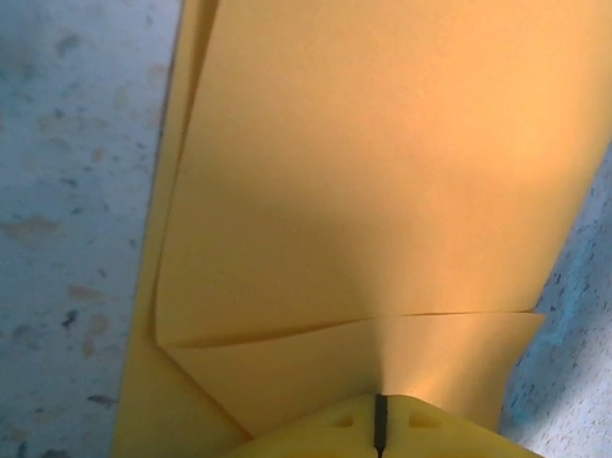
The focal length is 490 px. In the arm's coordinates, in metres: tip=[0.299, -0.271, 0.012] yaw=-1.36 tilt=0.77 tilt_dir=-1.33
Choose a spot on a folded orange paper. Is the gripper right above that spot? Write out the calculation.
Folded orange paper: pixel (399, 132)
Going straight down, the gripper lands at: (370, 414)
Error right in the image ~ 0.006 m
Error up in the image ~ 0.055 m
Image right, in the arm's axes = (cos(yaw), sin(yaw)) = (cos(-1.36), sin(-1.36)) = (0.209, -0.978)
Image up, in the arm's axes = (-sin(yaw), cos(yaw)) = (0.978, 0.209)
Move = error right * image right + error up * image up = 0.006 * (0.209, -0.978) + 0.055 * (0.978, 0.209) = (0.055, 0.006) m
Goal = tip + move = (0.299, -0.271) + (0.055, 0.006) = (0.354, -0.265) m
Distance to move = sqrt(0.055**2 + 0.006**2) = 0.055 m
Lined up (within 0.02 m)? 0.055 >= 0.02, so no
